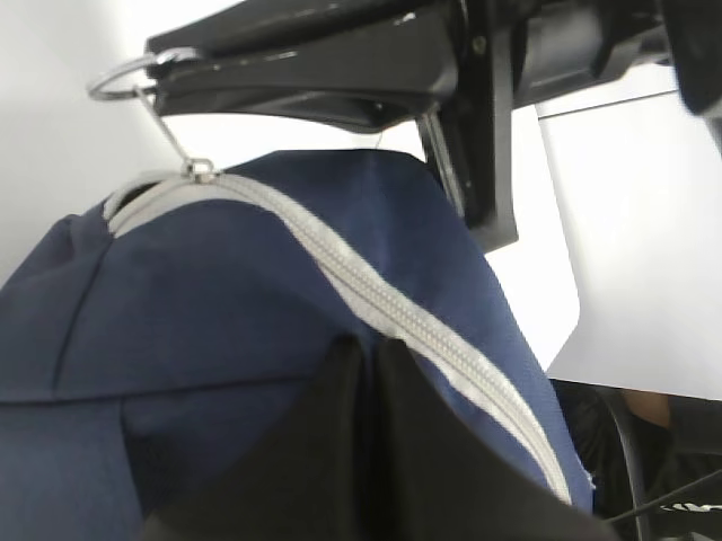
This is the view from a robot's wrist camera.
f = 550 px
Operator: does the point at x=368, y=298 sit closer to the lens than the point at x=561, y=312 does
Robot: Yes
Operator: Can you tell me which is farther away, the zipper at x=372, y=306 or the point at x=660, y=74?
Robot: The point at x=660, y=74
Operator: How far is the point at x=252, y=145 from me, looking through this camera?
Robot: 38.3 cm
